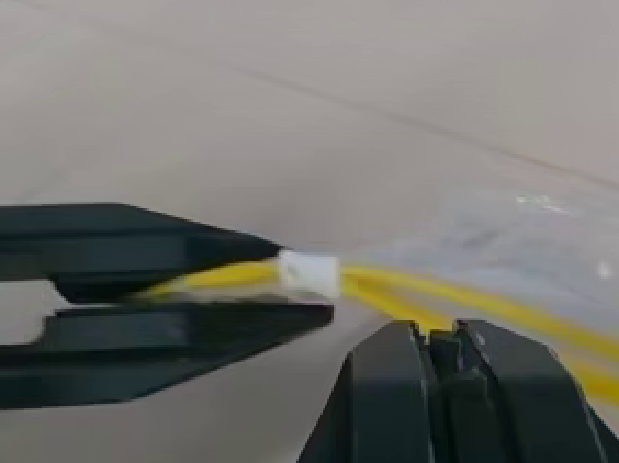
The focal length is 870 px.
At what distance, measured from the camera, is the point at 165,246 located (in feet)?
0.56

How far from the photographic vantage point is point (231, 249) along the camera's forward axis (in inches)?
6.81

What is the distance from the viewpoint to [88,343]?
0.16 meters

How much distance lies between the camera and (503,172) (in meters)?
0.30

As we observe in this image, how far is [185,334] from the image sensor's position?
0.17 metres

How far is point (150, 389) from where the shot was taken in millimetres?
167

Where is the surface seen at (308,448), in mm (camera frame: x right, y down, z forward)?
(0, 18, 72)

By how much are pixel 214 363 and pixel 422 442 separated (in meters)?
0.10

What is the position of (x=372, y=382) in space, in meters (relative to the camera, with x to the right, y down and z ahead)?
(0.005, 0.013, 0.075)

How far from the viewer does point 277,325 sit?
16.8cm

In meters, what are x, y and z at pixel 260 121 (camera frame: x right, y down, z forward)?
(-0.020, -0.045, 0.366)

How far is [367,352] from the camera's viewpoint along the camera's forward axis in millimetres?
82

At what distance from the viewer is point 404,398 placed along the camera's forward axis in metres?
0.07
